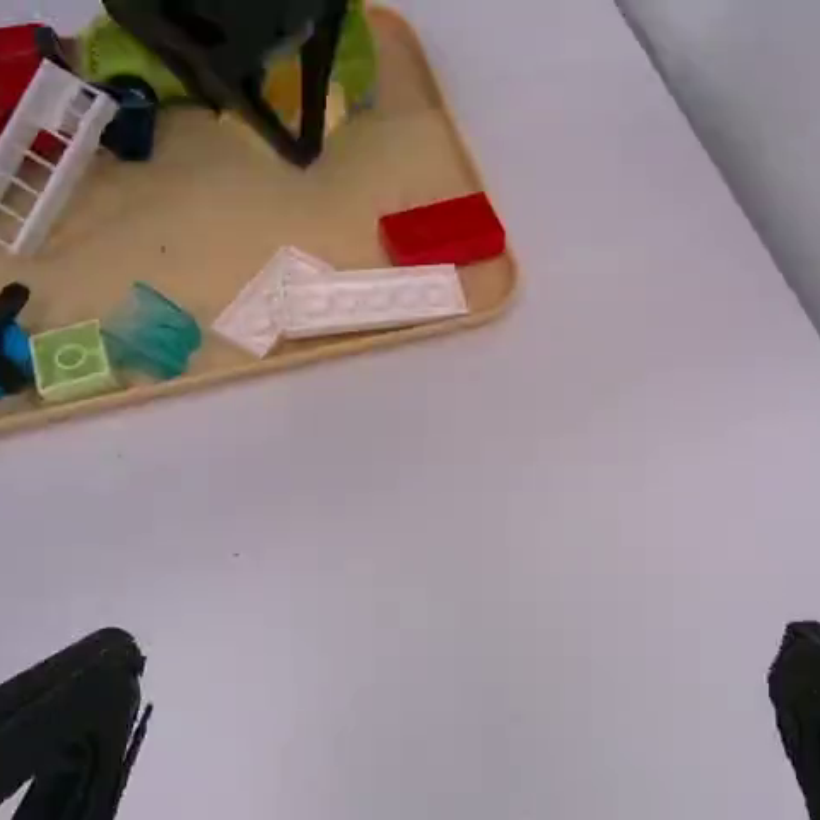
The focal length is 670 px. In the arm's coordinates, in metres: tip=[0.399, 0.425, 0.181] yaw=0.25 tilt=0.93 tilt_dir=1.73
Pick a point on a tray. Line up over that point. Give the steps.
Tray: at (190, 222)
Where the gripper would land: (403, 726)
Error right in the picture ≈ -0.130 m
Error up in the picture ≈ 0.262 m
Picture right, in the arm's axes = (cos(yaw), sin(yaw)) = (cos(0.25), sin(0.25)) = (0.969, 0.247)
Picture up, in the arm's axes = (-sin(yaw), cos(yaw)) = (-0.247, 0.969)
Move = error right · picture right + error up · picture up = -0.130 · (0.969, 0.247) + 0.262 · (-0.247, 0.969) = (-0.191, 0.222) m
Target = tip + move = (0.399, 0.425) + (-0.191, 0.222) = (0.208, 0.647) m
Distance to move = √((-0.191)² + 0.222²) = 0.293 m
Already lined up (within 0.02 m)? 0.293 ≥ 0.02, so no
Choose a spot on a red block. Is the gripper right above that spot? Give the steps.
Red block: at (456, 231)
Where the gripper would land: (403, 726)
Error right in the picture ≈ 0.021 m
Error up in the picture ≈ 0.249 m
Picture right, in the arm's axes = (cos(yaw), sin(yaw)) = (cos(0.25), sin(0.25)) = (0.969, 0.247)
Picture up, in the arm's axes = (-sin(yaw), cos(yaw)) = (-0.247, 0.969)
Move = error right · picture right + error up · picture up = 0.021 · (0.969, 0.247) + 0.249 · (-0.247, 0.969) = (-0.041, 0.246) m
Target = tip + move = (0.399, 0.425) + (-0.041, 0.246) = (0.358, 0.671) m
Distance to move = √((-0.041)² + 0.246²) = 0.249 m
Lined up (within 0.02 m)? 0.249 ≥ 0.02, so no
